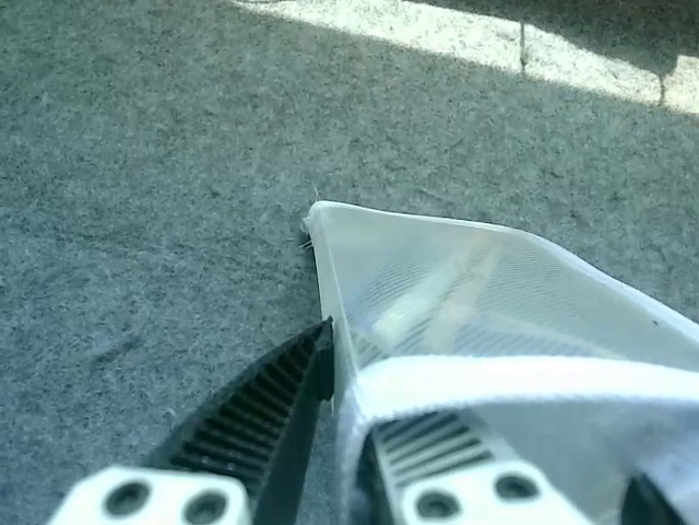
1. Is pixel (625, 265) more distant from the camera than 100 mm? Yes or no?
Yes.
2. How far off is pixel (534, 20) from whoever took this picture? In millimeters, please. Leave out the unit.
336
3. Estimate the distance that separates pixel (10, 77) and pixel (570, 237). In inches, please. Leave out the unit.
14.0
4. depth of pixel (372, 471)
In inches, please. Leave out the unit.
3.4
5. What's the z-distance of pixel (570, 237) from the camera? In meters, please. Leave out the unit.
0.300
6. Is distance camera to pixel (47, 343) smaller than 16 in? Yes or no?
Yes.
